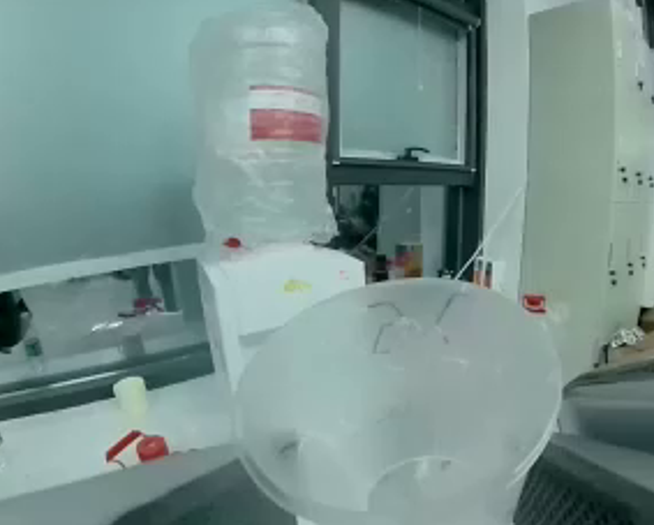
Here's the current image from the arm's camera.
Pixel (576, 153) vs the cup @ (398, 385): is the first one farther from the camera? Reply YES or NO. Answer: YES.
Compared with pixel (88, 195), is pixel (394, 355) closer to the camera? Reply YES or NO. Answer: YES.
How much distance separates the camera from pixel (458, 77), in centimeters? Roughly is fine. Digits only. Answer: 153
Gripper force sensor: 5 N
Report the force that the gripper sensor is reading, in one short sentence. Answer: The gripper force sensor reads 5 N.
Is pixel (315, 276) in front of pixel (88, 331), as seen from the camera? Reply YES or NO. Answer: YES.
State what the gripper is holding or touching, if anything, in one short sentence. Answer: It isn't clear whether the gripper is holding anything, though a translucent, rounded plastic object fills the view right in front of the camera.
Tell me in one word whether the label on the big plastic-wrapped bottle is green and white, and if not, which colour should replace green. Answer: Red
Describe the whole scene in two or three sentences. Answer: A large plastic-wrapped bottle with a red and white label stands on a white dispenser near a dark-framed window. A translucent, rounded plastic object fills the lower foreground, and a small pale cup and a red item sit on a white surface to the left. Tall pale lockers stand on the right.
